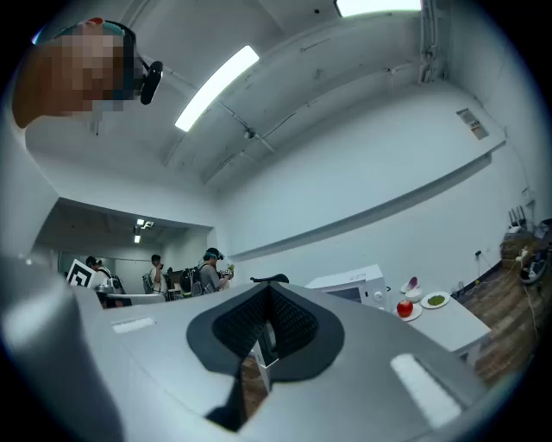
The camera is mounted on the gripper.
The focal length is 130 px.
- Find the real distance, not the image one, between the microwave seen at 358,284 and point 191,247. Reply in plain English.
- Straight line: 13.5 ft.
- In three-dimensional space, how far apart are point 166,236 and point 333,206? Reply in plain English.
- It's about 22.5 ft.
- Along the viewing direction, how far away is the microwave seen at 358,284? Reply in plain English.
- Roughly 1.7 ft from the viewpoint.
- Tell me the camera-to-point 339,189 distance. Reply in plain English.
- Depth: 5.0 ft.
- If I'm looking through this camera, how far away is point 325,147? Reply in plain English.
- I'd estimate 5.5 ft.
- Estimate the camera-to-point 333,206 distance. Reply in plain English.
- Close to 5.0 ft.
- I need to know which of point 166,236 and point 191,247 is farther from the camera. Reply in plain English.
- Looks like point 166,236.
